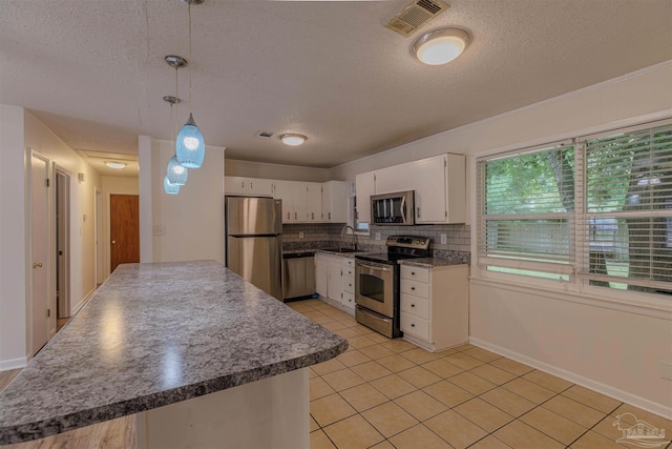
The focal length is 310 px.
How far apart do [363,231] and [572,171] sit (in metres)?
2.99

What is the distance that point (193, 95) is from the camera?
99.3 inches

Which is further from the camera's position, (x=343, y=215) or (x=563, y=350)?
(x=343, y=215)

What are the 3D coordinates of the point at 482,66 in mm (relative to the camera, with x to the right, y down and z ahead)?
(1004, -1080, 2104)

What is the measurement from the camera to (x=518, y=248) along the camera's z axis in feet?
9.62

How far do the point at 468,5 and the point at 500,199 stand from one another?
203 centimetres

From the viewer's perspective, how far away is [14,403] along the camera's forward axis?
0.67m

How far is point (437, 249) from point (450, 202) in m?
0.71

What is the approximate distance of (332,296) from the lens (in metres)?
4.77

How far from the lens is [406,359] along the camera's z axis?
9.71 feet

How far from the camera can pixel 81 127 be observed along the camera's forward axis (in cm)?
336

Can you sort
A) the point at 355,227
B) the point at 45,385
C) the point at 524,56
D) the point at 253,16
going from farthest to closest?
the point at 355,227, the point at 524,56, the point at 253,16, the point at 45,385

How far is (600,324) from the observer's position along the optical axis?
2350mm

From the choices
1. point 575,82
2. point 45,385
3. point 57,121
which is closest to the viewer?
point 45,385

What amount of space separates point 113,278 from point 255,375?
199cm

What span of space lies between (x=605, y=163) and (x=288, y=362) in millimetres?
2794

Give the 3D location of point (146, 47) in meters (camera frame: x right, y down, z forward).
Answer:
(-1.15, -1.07, 1.86)

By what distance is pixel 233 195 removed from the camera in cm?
471

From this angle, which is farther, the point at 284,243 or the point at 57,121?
the point at 284,243

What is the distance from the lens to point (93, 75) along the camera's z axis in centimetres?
218

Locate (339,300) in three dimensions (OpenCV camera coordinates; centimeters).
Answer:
(5, 113, 457)

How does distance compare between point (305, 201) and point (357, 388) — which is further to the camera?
point (305, 201)

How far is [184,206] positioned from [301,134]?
1820 mm
